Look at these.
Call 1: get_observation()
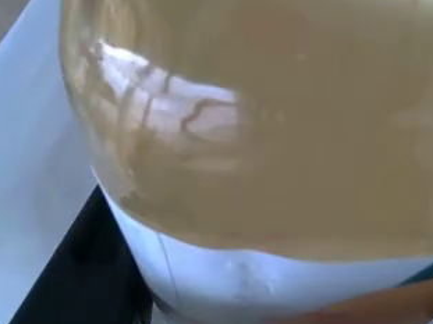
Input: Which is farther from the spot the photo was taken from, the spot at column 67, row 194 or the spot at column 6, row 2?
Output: the spot at column 6, row 2
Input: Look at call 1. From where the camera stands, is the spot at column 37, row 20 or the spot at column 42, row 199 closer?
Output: the spot at column 42, row 199
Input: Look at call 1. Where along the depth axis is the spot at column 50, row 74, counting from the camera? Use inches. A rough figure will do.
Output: 12 inches
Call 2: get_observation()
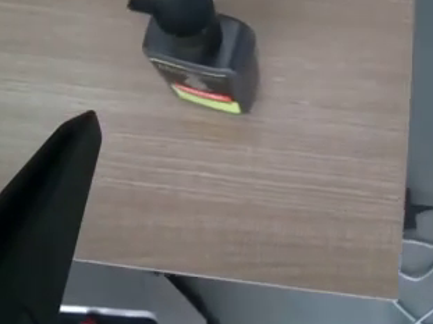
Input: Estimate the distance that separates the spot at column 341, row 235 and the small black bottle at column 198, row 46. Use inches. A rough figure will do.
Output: 7 inches
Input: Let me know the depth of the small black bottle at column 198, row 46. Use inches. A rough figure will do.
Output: 10 inches
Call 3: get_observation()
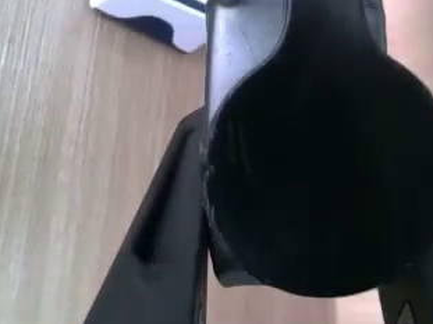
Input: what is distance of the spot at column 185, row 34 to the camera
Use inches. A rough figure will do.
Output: 16 inches
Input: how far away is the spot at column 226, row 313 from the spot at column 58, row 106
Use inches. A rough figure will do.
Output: 9 inches
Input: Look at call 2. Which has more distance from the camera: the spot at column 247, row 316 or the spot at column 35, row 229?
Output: the spot at column 247, row 316
